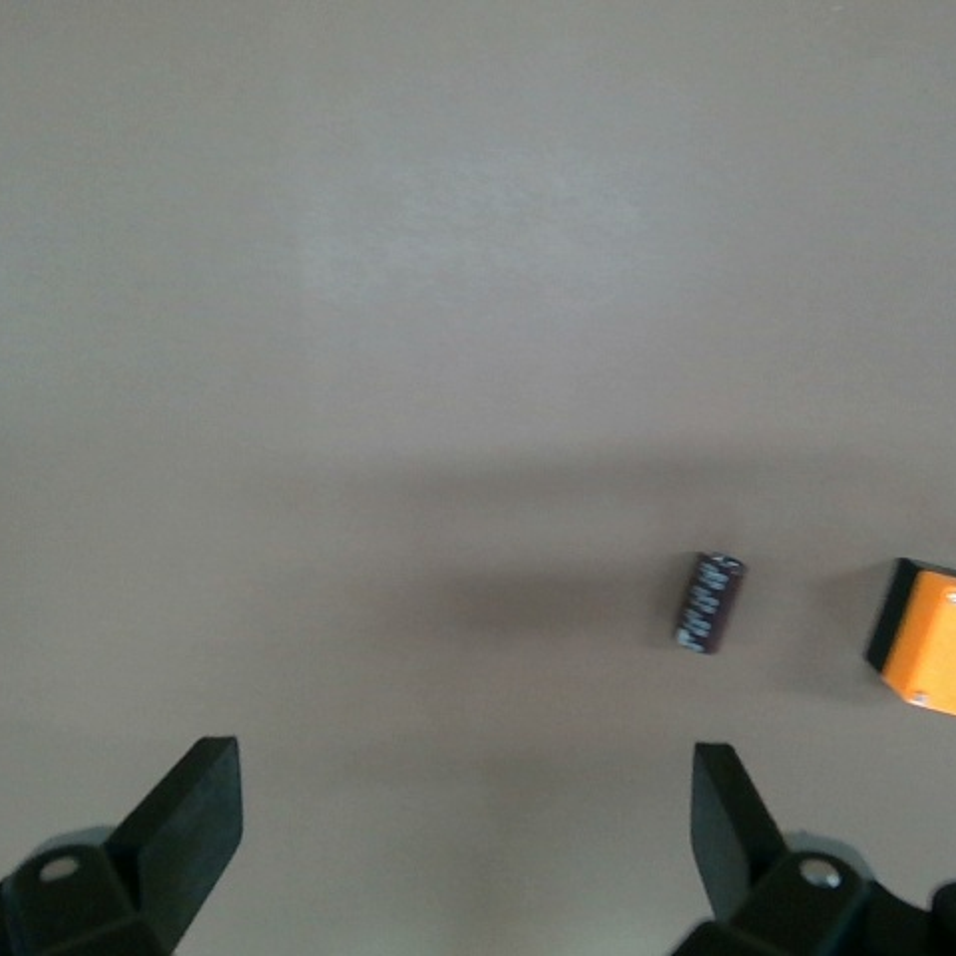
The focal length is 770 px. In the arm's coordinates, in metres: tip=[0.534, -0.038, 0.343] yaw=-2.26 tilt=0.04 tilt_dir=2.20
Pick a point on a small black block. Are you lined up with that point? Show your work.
Small black block: pixel (710, 600)
Where the gripper would land: (508, 489)
Gap right in the image ≈ 0.127 m
Gap up in the image ≈ -0.069 m
Image right, in the arm's axes = (cos(yaw), sin(yaw)) = (cos(-2.26), sin(-2.26)) = (-0.636, -0.772)
Image up, in the arm's axes = (-sin(yaw), cos(yaw)) = (0.772, -0.636)
Move = gap right · image right + gap up · image up = 0.127 · (-0.636, -0.772) + (-0.069) · (0.772, -0.636) = (-0.134, -0.054) m
New position = tip + move = (0.534, -0.038) + (-0.134, -0.054) = (0.400, -0.092) m
Length of the move = √((-0.134)² + (-0.054)²) = 0.144 m
Lined up (within 0.02 m)? 0.144 ≥ 0.02, so no
